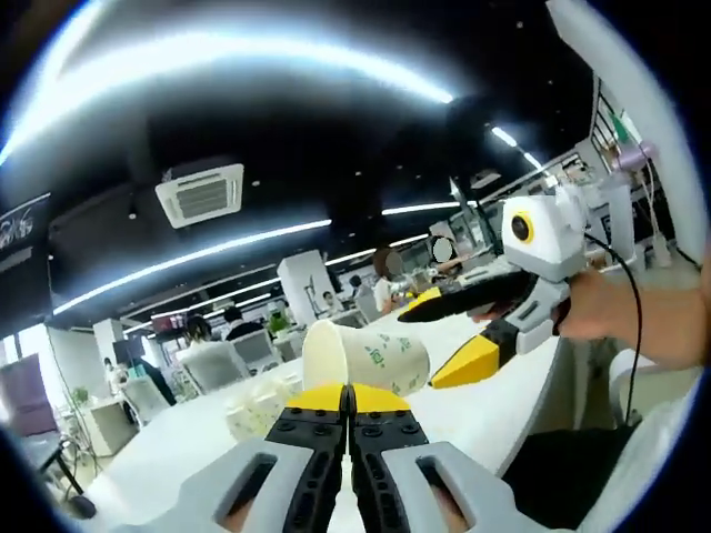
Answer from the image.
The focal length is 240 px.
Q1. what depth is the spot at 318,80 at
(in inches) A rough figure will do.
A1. 64

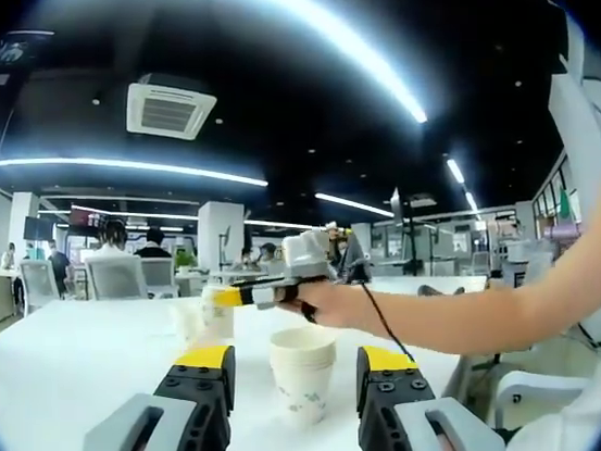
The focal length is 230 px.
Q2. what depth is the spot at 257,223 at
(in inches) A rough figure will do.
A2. 213

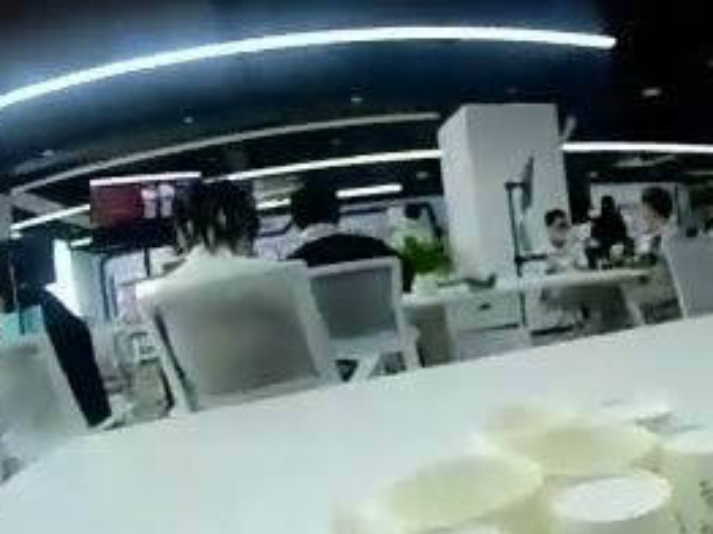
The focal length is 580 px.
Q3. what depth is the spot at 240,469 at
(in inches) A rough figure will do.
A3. 24

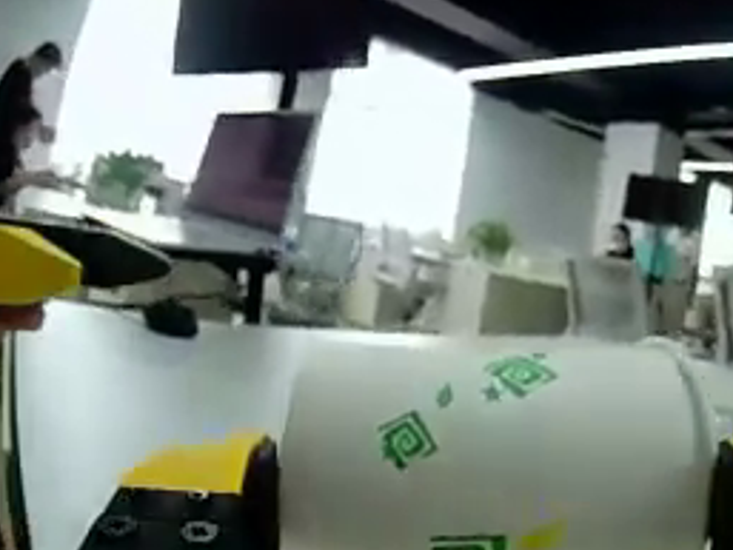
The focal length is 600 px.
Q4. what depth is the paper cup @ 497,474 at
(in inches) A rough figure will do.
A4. 4

